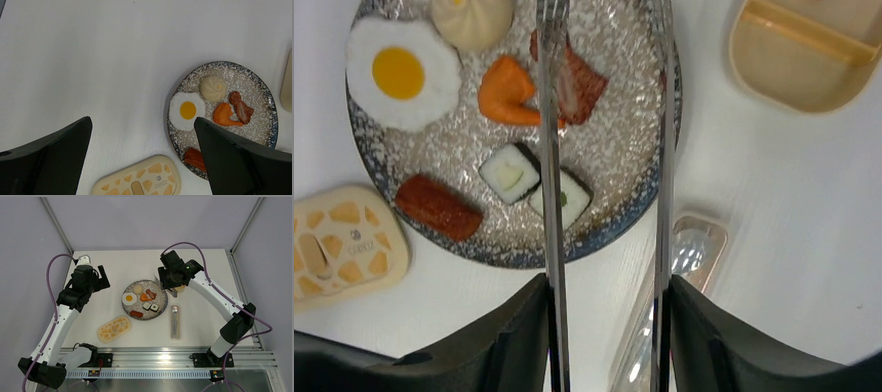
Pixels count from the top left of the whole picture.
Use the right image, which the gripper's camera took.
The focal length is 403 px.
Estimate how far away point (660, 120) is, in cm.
31.7
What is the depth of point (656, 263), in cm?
35.4
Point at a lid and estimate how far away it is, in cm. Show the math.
Position in the image: (337, 245)
Edge pixels: (321, 192), (350, 296)
Span in the image = √((350 - 321)² + (296 - 192)²) = 108 px
Real span ≈ 10.4 cm
Depth = focal length · real span / span in the image = 403 · 10.4 / 108 = 38.8 cm
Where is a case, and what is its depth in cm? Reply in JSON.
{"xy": [691, 249], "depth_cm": 33.4}
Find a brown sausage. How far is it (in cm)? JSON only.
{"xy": [439, 207], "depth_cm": 34.0}
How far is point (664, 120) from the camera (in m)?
0.31
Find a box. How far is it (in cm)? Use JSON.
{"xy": [804, 78], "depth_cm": 30.8}
